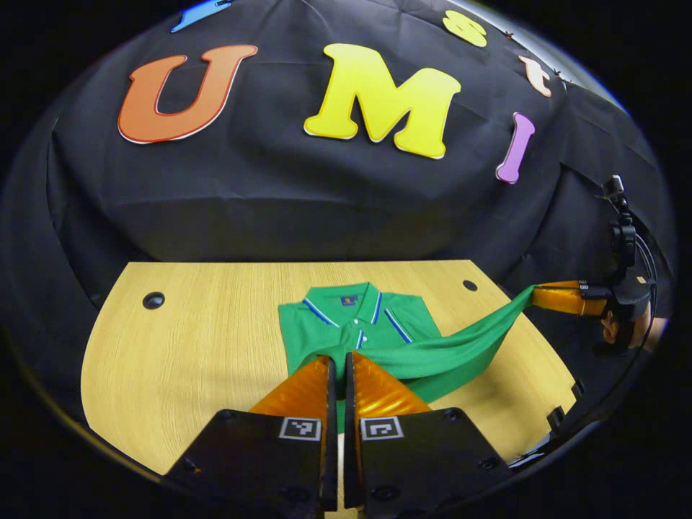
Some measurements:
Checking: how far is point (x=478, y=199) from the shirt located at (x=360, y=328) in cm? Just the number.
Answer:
52.1
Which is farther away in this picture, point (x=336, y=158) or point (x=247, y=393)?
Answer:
point (x=336, y=158)
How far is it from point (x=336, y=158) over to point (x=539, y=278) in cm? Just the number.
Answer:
90.0
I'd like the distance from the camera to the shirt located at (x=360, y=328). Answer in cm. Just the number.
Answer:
40.7
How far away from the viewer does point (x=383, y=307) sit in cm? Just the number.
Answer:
47.0
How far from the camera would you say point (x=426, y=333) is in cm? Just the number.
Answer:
41.3
